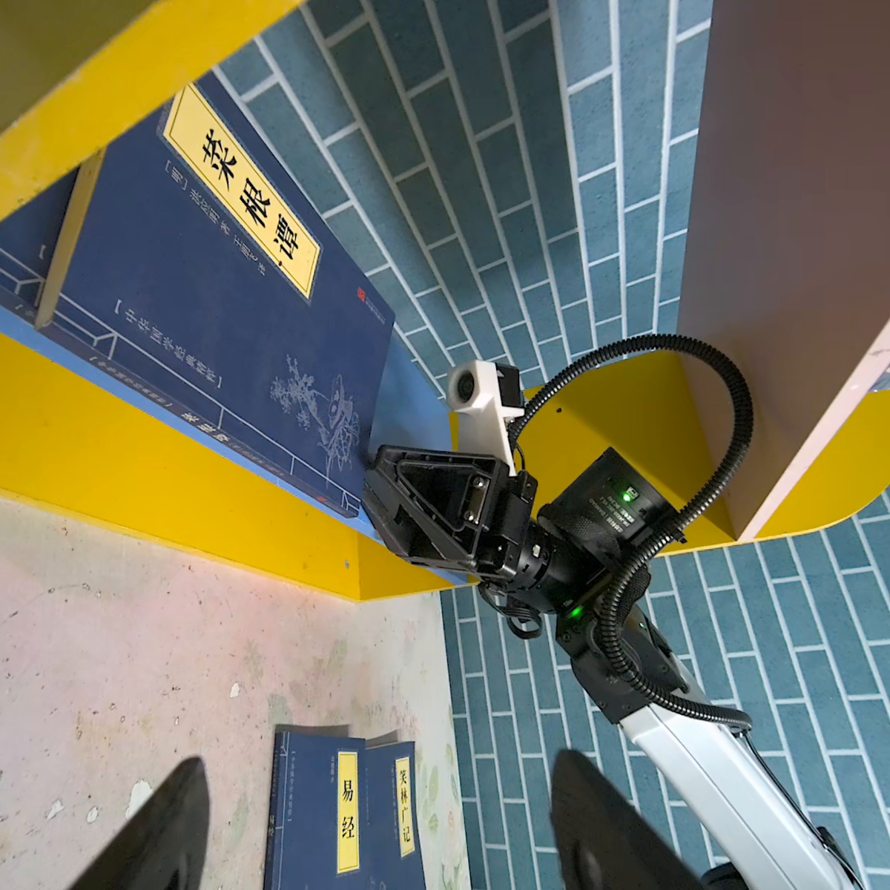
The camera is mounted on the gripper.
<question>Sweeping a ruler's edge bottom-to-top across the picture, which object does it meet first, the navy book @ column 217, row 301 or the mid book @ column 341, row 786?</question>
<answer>the mid book</answer>
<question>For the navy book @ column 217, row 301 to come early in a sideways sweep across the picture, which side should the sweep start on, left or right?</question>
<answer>left</answer>
